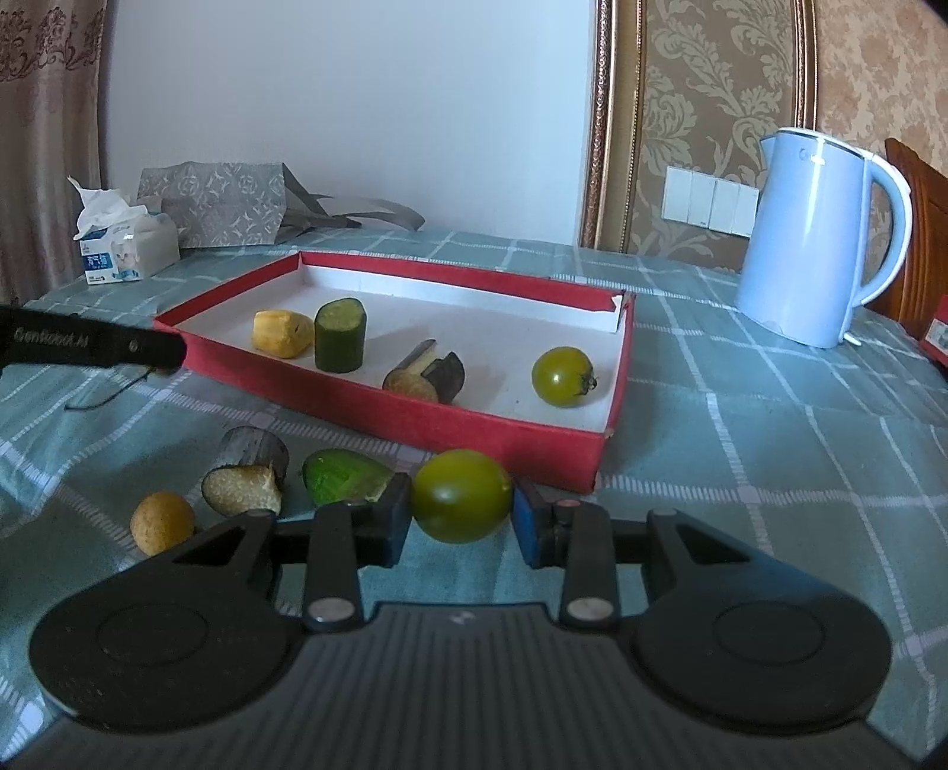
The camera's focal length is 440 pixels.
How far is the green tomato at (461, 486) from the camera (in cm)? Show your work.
Real size ≈ 2.9 cm
Endpoints: (461, 449), (461, 542)
Size in the image = 542 - 449 = 93 px
Depth = focal length · real size / size in the image = 440 · 2.9 / 93 = 13.7 cm
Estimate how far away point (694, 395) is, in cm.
27.6
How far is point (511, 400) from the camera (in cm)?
25.8
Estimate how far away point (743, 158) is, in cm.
55.4
